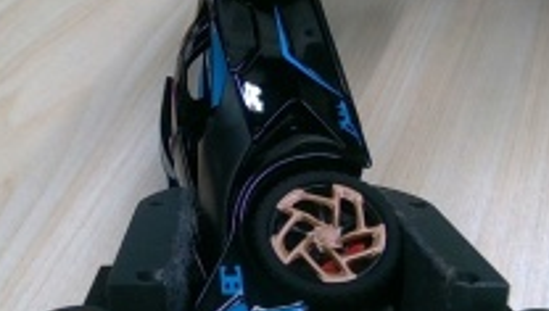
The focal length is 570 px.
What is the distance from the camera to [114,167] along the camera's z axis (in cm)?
17.0

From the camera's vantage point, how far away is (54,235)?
155 millimetres

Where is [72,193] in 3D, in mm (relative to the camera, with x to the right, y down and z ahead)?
(-59, 11, 164)

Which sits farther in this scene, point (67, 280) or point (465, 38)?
point (465, 38)

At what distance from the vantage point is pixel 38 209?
160 millimetres

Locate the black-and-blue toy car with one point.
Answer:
(265, 206)

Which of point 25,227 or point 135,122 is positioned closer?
point 25,227

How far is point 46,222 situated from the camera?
15.7 cm

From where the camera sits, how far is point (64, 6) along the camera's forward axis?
21.8cm

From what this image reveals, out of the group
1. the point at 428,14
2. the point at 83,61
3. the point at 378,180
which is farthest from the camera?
the point at 428,14

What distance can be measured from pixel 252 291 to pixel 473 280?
0.027 m

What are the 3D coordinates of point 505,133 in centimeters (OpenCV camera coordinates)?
(7.1, -0.7, 18.5)

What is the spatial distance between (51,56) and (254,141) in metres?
0.140

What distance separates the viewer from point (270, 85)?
0.093 metres

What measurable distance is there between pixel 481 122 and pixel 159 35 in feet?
0.373

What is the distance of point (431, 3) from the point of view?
0.733 feet

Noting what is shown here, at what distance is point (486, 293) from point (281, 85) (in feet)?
0.146

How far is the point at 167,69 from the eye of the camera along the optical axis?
0.646 feet
